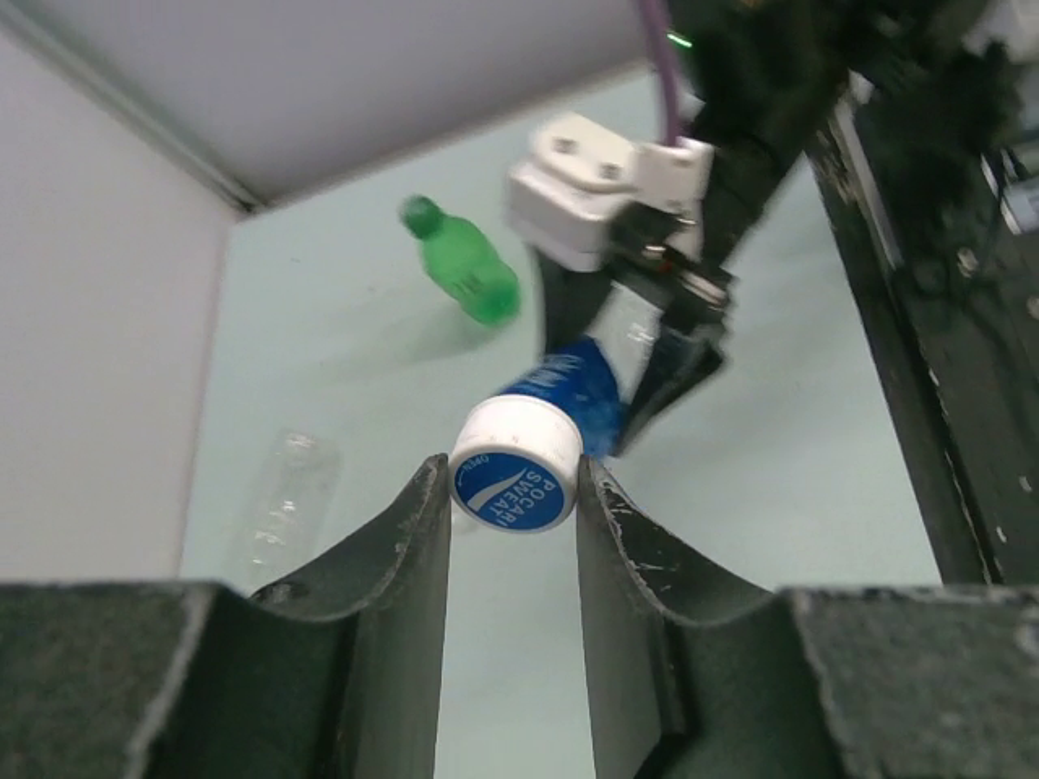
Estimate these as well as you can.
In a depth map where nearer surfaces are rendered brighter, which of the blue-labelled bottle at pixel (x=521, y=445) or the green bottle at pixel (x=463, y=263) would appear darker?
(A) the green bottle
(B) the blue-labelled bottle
A
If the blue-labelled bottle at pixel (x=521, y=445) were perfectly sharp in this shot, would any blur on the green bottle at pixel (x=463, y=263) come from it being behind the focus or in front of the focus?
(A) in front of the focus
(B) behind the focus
B
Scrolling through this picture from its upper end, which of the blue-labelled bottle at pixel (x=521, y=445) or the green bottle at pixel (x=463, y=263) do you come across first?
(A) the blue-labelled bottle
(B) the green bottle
B
